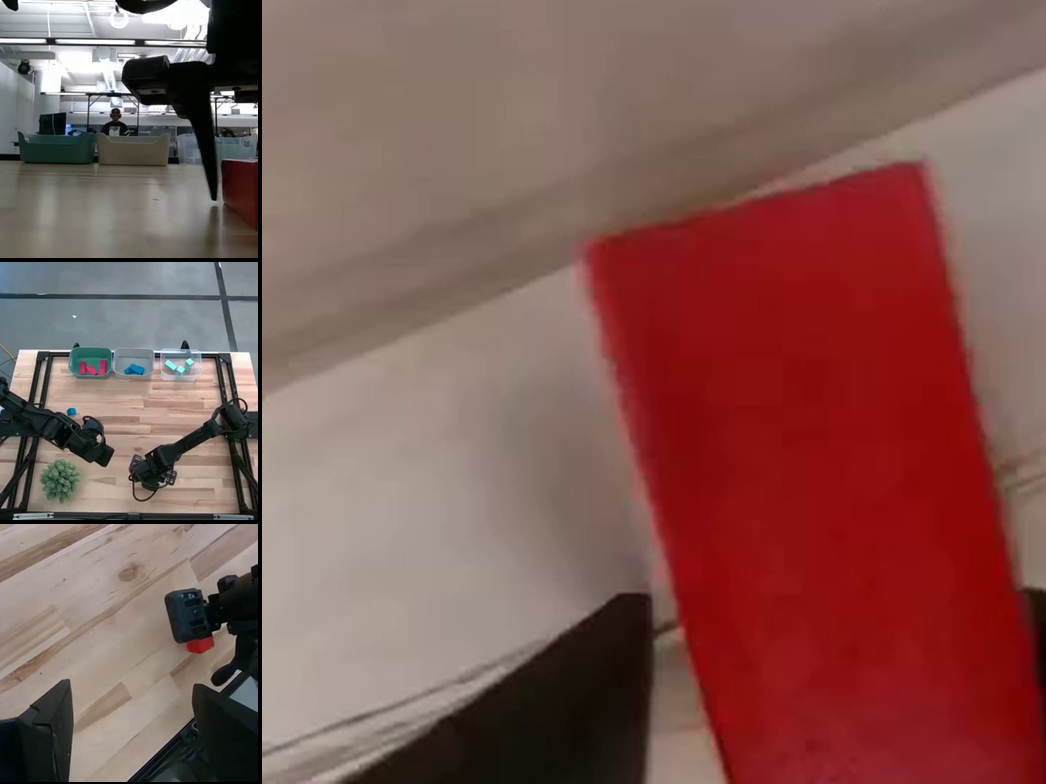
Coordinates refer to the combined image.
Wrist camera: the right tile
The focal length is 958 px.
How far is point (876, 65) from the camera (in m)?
0.10
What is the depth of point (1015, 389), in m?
0.11
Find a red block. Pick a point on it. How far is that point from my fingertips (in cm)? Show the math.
Where the fingertips would meet: at (846, 629), depth ≈ 10.9 cm
Red block: at (823, 526), depth ≈ 8.1 cm
Forward = object depth - fingertip depth = 8.1 - 10.9 = -2.8 cm
Right of the fingertips ≈ -0.5 cm
Down from the fingertips ≈ -1.3 cm
Distance = sqrt(forward^2 + right^2 + down^2) = sqrt((-2.8)^2 + (-0.5)^2 + (-1.3)^2) = 3.1 cm
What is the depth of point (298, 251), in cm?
10.3
